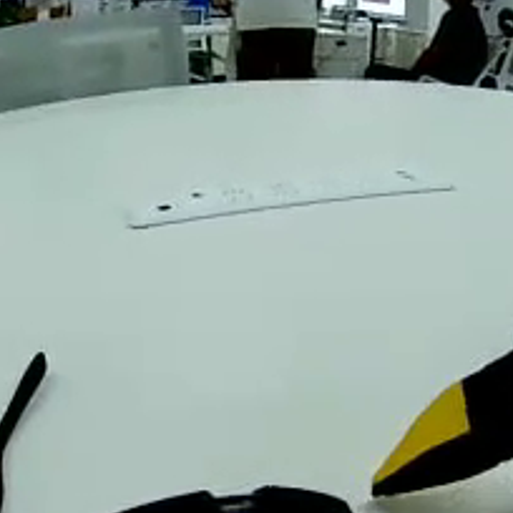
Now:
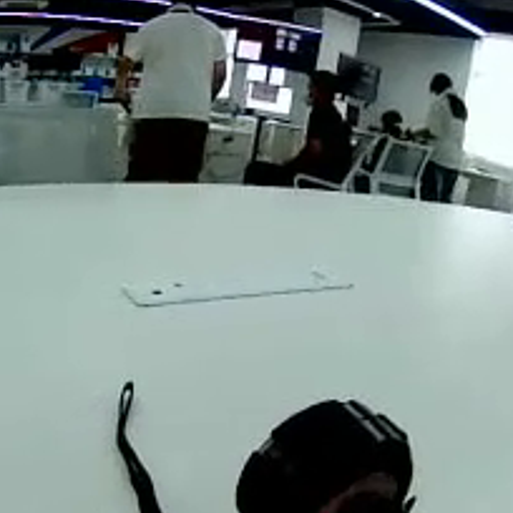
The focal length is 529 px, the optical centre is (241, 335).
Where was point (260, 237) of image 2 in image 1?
[337, 133]
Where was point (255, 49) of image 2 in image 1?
out of view
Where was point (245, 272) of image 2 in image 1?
[300, 176]
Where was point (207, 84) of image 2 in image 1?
out of view
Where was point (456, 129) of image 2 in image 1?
out of view
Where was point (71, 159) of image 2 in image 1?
[129, 66]
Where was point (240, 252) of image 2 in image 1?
[304, 151]
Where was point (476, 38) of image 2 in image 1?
out of view
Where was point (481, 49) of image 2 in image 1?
out of view
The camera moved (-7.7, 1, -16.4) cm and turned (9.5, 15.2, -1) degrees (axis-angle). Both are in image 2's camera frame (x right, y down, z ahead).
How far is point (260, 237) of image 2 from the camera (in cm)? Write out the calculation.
Match in image 1: (337, 133)
Lens distortion: too large to triangulate
Depth ≈ 81.8 cm
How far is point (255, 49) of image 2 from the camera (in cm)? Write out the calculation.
Match in image 1: out of view, so can't triangulate
Depth ≈ 337.5 cm
